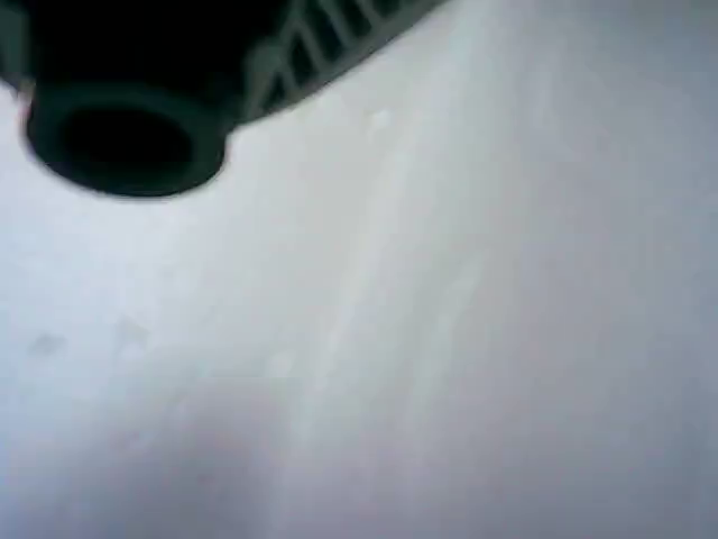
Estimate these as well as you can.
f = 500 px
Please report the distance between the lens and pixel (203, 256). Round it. The camera is 20 centimeters from pixel (203, 256).
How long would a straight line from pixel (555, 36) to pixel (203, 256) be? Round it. Approximately 16 centimeters.
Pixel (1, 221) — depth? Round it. 20 centimeters, roughly.
